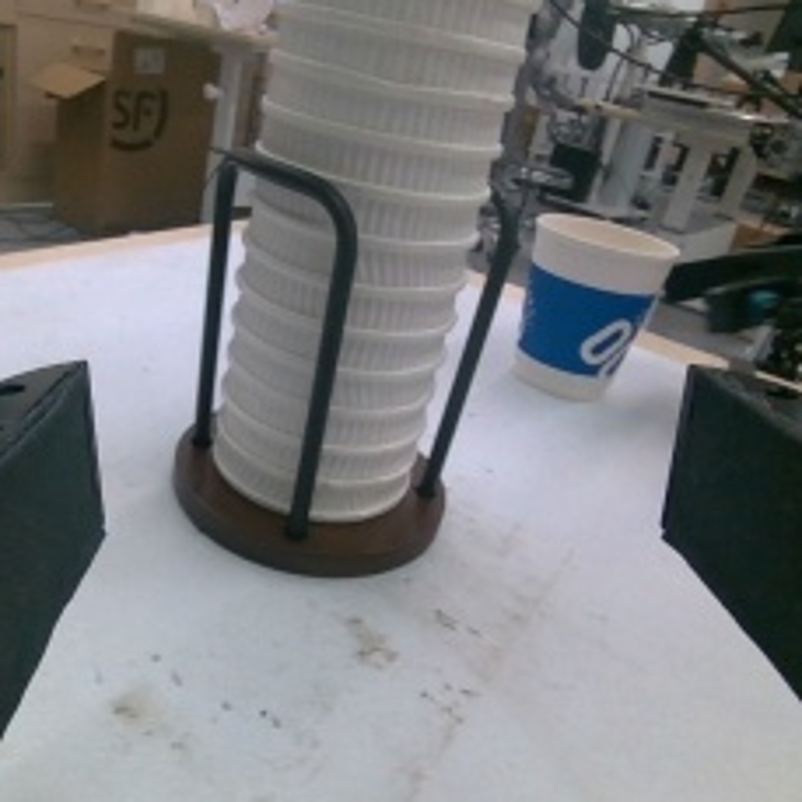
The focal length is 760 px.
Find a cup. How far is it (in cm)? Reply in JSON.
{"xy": [600, 267], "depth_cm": 40.1}
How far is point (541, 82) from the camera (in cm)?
398.6
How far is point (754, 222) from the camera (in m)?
3.18
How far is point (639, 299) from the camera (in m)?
0.41
